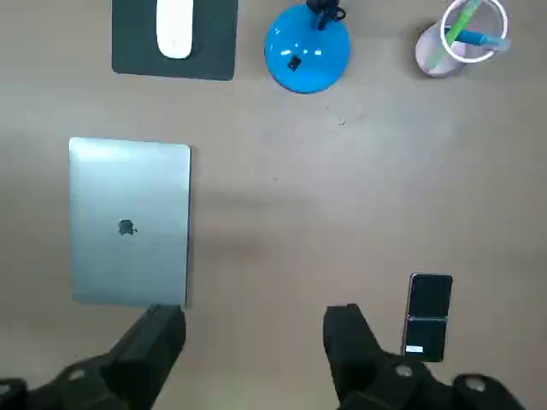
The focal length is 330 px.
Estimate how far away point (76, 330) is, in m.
0.62
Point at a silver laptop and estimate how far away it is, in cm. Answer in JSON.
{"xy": [130, 185], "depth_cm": 57.7}
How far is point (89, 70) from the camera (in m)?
0.56
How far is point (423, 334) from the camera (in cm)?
60.5
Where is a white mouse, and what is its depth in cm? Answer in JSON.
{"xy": [173, 13], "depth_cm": 52.0}
